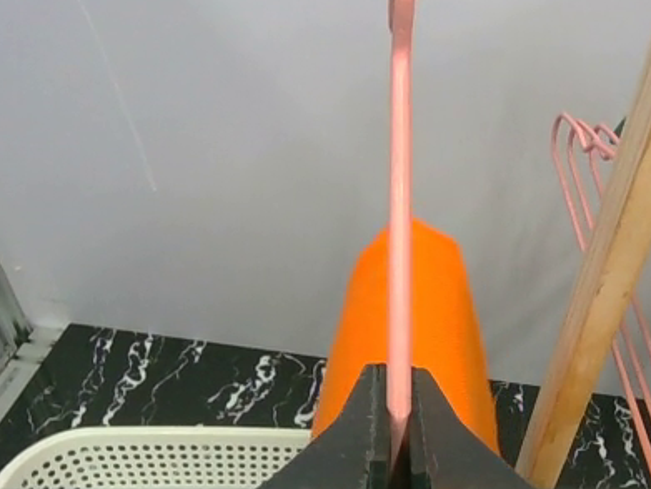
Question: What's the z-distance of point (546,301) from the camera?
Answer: 70.3 cm

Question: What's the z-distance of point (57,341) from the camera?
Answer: 86.2 cm

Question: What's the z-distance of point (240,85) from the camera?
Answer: 62.3 cm

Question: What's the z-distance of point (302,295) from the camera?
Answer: 77.4 cm

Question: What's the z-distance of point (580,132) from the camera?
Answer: 55.3 cm

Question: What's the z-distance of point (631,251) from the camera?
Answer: 26.6 cm

